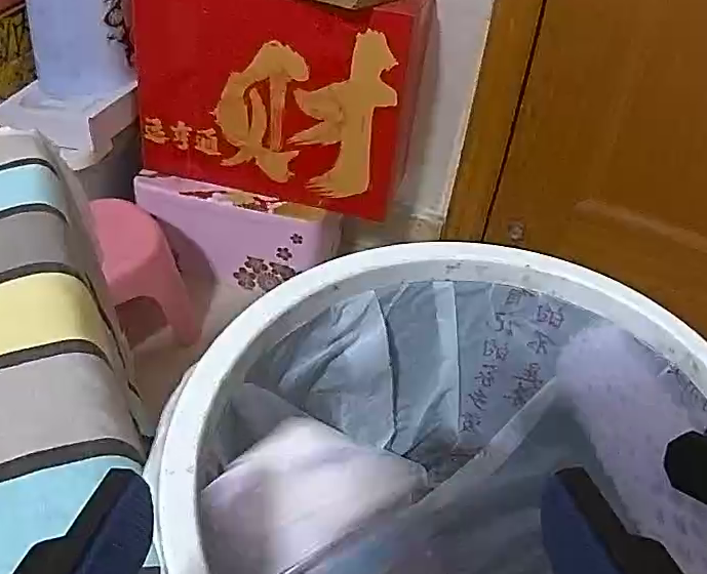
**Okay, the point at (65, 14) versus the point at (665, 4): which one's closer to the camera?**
the point at (665, 4)

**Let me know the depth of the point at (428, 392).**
about 318 millimetres

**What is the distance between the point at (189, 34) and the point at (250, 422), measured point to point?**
about 671 millimetres

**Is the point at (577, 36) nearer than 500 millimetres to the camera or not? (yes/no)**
no

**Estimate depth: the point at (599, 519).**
about 91 millimetres

